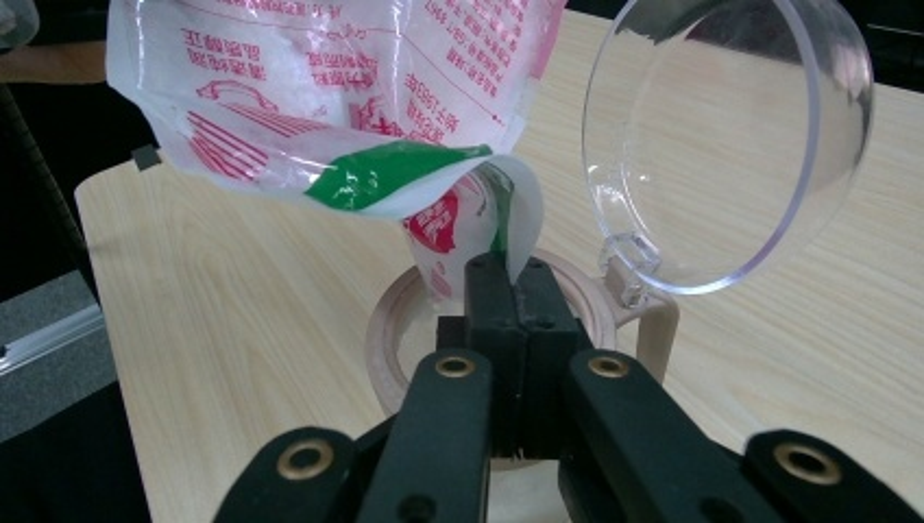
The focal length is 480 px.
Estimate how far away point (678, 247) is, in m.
0.145
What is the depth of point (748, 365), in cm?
23.2
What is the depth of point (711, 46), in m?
0.132
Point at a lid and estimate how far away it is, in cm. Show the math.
Position in the image: (728, 103)
Edge pixels: (585, 147), (864, 147)
Apparent size = 864 - 585 = 279 px
Actual size ≈ 7.5 cm
Distance from the camera = focal length · actual size / apparent size = 480 · 7.5 / 279 = 12.9 cm
